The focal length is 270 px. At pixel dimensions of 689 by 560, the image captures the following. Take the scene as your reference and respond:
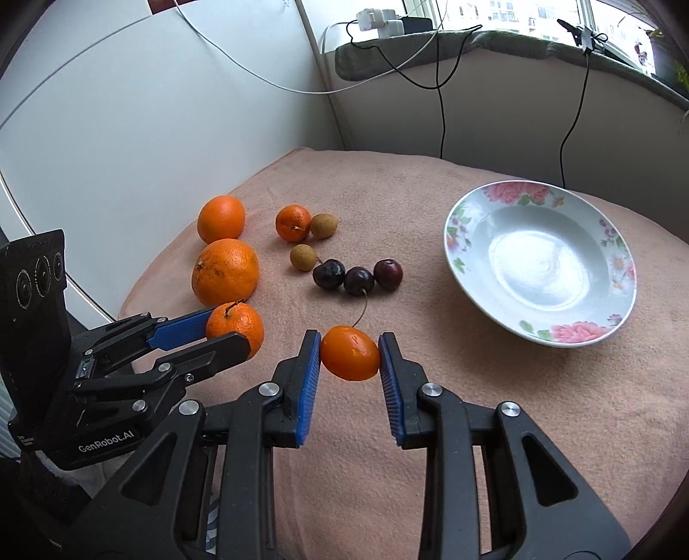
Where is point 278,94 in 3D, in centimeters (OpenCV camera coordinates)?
(-13.3, -34.9, 42.2)

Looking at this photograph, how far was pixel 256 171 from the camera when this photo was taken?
1.480 feet

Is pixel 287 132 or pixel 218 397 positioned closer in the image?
pixel 218 397

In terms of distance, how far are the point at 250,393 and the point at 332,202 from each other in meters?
0.28

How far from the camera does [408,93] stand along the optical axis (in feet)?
1.32

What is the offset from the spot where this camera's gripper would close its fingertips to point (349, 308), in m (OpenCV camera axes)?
(0.001, -0.008, 0.082)

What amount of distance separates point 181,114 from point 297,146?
260 mm

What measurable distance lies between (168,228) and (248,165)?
185 millimetres

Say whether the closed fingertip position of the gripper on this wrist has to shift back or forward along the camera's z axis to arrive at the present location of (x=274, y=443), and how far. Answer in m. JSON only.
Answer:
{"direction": "back", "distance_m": 0.065}

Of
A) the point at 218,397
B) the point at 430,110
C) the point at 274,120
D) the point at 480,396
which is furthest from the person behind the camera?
the point at 274,120

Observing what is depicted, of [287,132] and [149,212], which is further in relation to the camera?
[287,132]

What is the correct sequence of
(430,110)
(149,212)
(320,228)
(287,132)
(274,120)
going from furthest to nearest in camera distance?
(287,132) → (274,120) → (430,110) → (149,212) → (320,228)

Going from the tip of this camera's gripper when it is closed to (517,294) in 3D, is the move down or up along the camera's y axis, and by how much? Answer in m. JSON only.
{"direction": "up", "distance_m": 0.020}

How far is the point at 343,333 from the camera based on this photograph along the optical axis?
4.45 inches

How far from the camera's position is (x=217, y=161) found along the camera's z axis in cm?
38.3

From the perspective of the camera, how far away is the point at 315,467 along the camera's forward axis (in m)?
0.13

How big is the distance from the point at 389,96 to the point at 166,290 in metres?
0.51

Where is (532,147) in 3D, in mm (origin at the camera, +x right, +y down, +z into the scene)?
(312, -209, 326)

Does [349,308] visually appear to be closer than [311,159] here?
Yes

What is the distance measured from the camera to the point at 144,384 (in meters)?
0.09

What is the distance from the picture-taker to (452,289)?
0.20 meters

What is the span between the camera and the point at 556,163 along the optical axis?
0.31 metres

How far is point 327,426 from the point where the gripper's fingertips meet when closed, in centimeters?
6.7

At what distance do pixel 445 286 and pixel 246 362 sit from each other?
173 millimetres

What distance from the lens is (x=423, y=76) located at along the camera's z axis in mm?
358

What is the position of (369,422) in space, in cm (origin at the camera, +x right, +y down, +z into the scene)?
(1.4, 9.3, 14.5)

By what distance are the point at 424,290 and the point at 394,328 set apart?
0.04 m
